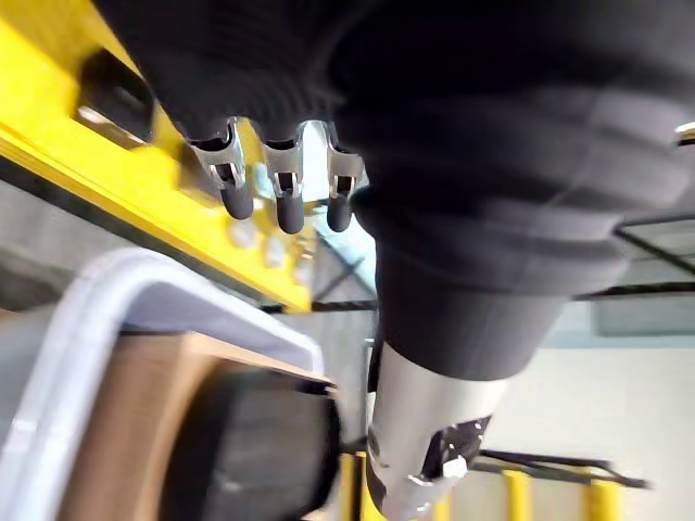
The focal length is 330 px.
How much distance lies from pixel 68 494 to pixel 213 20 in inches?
10.62

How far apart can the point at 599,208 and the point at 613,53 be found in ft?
0.085

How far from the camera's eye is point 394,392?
0.371 feet

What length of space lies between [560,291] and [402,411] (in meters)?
0.070

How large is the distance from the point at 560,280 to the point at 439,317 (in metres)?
0.026

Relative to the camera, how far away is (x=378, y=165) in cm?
6.8

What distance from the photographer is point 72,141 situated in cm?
56.4

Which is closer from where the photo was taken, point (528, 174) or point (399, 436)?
point (528, 174)

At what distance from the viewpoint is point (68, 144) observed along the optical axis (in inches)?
22.03

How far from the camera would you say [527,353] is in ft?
0.308

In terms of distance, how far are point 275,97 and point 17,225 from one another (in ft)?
3.153

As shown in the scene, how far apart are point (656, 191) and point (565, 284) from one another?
0.075ft

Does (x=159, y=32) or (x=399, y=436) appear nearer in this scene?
(x=159, y=32)

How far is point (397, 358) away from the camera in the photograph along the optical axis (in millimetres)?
103

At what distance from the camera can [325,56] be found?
6.2 cm

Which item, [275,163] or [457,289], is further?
[275,163]

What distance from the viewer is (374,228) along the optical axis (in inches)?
3.00

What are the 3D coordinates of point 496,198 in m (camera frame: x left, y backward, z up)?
(-0.027, -0.062, 0.014)

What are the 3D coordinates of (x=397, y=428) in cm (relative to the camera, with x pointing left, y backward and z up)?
(-1.6, -12.0, -5.7)

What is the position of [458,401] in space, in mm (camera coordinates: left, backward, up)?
(-32, -102, -40)

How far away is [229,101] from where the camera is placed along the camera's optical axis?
86 mm
